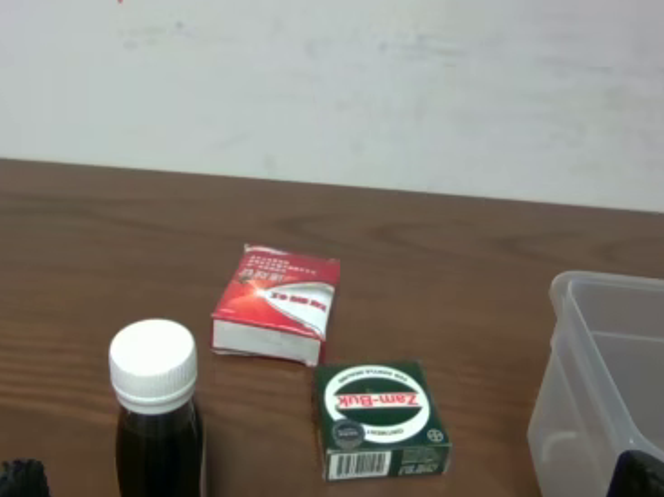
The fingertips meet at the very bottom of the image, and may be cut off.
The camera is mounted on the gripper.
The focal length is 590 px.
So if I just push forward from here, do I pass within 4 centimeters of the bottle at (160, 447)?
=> No.
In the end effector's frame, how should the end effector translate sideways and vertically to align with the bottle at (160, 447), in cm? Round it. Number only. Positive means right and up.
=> [-5, -7]
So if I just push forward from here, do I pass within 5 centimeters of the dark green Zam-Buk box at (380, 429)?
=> No.
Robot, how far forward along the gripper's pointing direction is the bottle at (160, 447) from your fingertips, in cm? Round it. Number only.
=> 9
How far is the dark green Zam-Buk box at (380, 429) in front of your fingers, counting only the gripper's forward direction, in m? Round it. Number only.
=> 0.16
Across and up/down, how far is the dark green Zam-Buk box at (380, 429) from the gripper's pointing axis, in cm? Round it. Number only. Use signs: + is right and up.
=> [3, -13]
